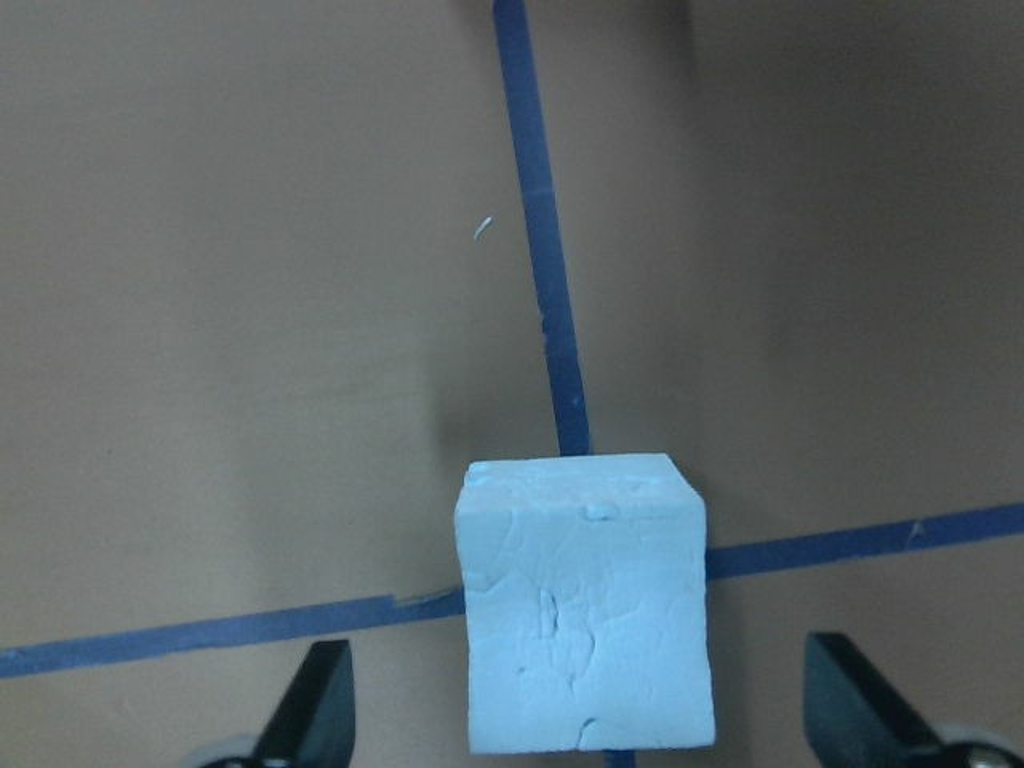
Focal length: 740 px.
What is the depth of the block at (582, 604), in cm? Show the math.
Real size: about 5.5 cm
Edges: (466, 609), (704, 599)
Size in pixels = sqrt((704 - 466)^2 + (609 - 599)^2) = 238 px
Depth = focal length * real size / size in pixels = 740 * 5.5 / 238 = 17.1 cm
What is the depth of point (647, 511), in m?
0.17
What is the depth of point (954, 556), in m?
0.23
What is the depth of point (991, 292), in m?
0.22
